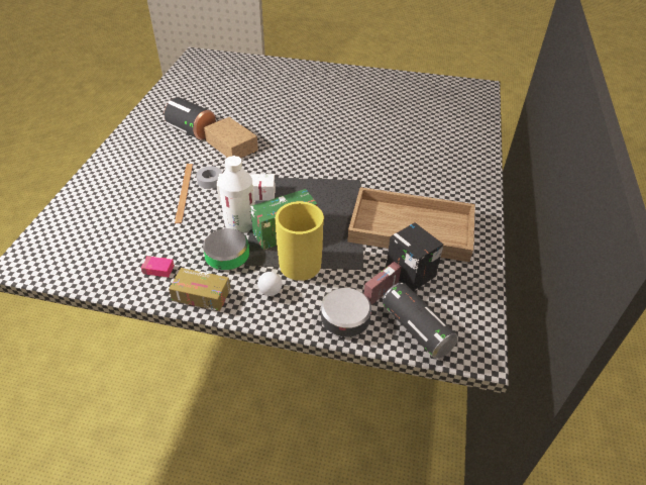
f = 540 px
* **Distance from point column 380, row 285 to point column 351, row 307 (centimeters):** 6.8 cm
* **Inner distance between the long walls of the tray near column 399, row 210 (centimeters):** 12.1 cm
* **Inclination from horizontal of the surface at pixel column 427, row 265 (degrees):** 90 deg
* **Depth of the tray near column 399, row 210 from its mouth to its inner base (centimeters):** 2.6 cm
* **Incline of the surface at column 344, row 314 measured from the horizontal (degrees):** 0 deg
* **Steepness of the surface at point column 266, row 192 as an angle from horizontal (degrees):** 90 deg
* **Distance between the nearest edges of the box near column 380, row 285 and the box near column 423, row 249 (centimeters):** 0.6 cm
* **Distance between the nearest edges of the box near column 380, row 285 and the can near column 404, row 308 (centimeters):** 1.7 cm
